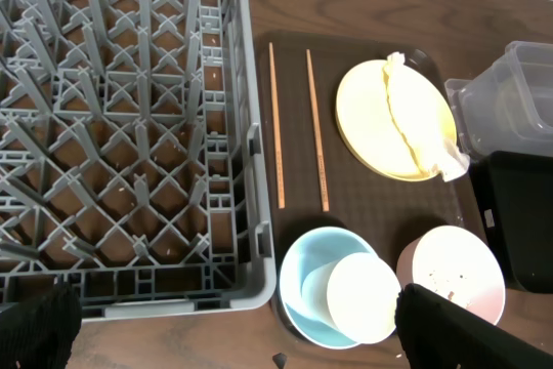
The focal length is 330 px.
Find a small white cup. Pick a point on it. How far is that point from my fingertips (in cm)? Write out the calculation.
Where the fingertips would meet: pixel (230, 303), depth ≈ 9.5 cm
Small white cup: pixel (366, 297), depth ≈ 29.6 cm
Ahead = object depth − fingertip depth = 29.6 − 9.5 = 20.1 cm
Right of the fingertips ≈ 11.9 cm
Down from the fingertips ≈ 6.7 cm
Total distance = √(ahead² + right² + down²) = √(20.1² + 11.9² + 6.7²) = 24.3 cm
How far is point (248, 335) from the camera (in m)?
0.35
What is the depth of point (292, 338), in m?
0.36
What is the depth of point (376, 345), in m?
0.38
